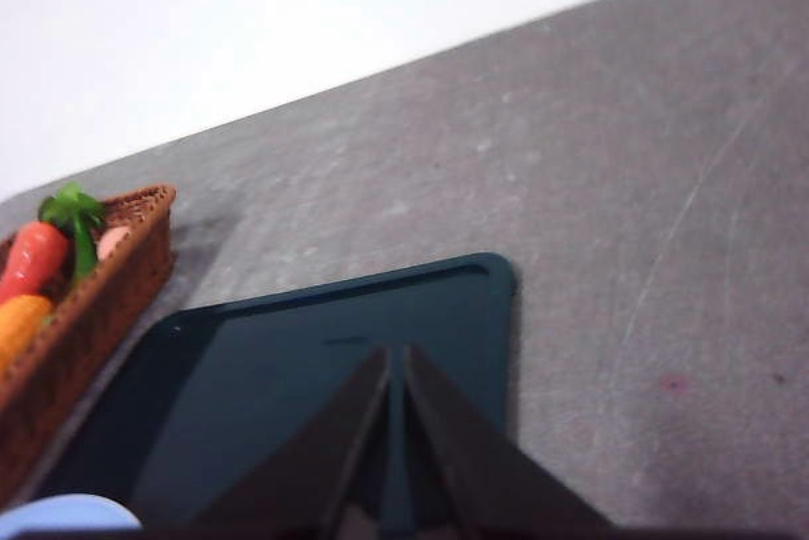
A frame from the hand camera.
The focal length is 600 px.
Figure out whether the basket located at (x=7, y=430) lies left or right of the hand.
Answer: left
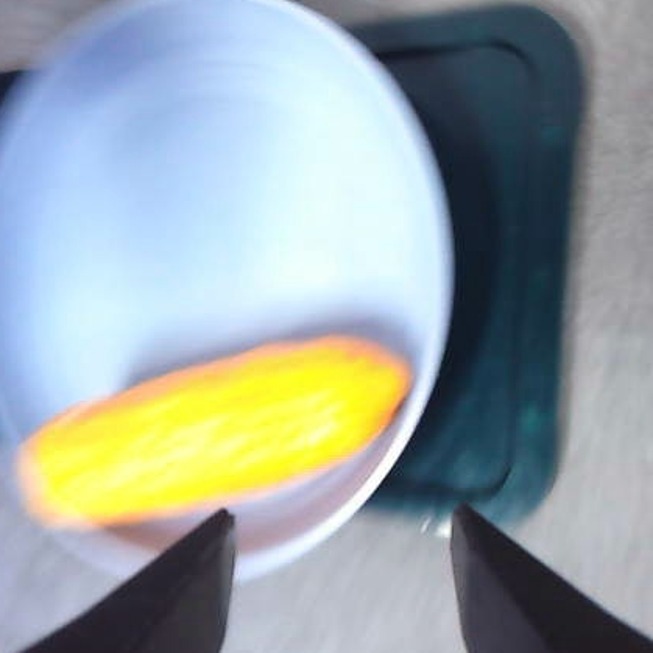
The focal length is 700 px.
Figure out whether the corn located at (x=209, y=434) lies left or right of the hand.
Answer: left
